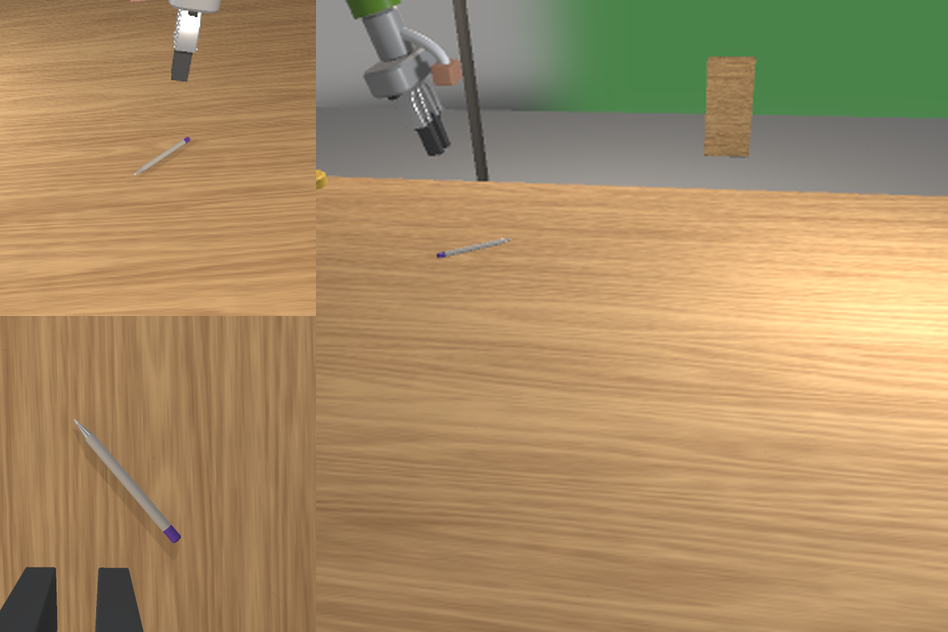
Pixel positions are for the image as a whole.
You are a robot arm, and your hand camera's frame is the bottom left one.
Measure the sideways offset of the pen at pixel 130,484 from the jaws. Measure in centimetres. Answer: 2.5 right
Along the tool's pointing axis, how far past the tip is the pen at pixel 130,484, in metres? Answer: 0.140
